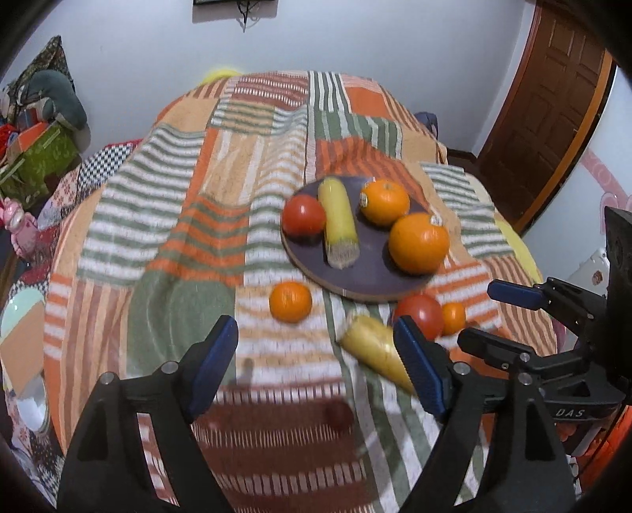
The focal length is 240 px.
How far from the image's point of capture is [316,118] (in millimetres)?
441

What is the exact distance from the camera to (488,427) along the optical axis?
0.131 meters

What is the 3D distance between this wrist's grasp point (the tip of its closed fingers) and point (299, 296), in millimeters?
68

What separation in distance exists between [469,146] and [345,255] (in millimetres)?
2309

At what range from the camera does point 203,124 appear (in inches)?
14.21

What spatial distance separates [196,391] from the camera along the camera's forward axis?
0.209 feet

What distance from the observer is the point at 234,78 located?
0.448 metres

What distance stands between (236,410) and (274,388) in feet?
0.117

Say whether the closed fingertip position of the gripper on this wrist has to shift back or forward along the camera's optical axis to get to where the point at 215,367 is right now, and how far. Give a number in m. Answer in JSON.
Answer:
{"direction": "back", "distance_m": 0.050}

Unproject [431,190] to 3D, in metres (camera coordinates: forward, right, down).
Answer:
(0.361, 0.191, -0.107)

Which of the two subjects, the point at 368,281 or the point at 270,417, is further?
the point at 368,281

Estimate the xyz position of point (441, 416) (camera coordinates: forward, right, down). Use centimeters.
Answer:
(5.7, 4.0, 5.2)

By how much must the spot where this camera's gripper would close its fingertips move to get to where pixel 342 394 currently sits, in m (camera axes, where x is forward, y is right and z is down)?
(0.036, 0.020, 0.074)

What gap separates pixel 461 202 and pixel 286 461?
431 mm

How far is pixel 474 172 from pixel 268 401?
7.702 ft

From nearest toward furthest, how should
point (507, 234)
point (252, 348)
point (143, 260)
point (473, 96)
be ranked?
point (252, 348) < point (143, 260) < point (507, 234) < point (473, 96)

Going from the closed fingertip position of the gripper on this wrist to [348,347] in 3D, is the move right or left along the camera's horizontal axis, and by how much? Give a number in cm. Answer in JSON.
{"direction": "right", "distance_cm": 2.5}

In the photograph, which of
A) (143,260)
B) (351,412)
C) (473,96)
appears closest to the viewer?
(351,412)

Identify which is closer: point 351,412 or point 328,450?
point 328,450

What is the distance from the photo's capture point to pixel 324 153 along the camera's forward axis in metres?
0.379

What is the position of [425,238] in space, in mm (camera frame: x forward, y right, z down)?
(218, 105, -16)

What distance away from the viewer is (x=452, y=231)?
301 millimetres

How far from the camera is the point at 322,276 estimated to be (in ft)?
0.753

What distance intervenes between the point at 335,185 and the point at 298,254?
10.2cm

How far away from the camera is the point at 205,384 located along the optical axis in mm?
70

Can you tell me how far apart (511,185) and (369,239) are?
2.063 meters

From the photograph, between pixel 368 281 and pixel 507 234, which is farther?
pixel 507 234
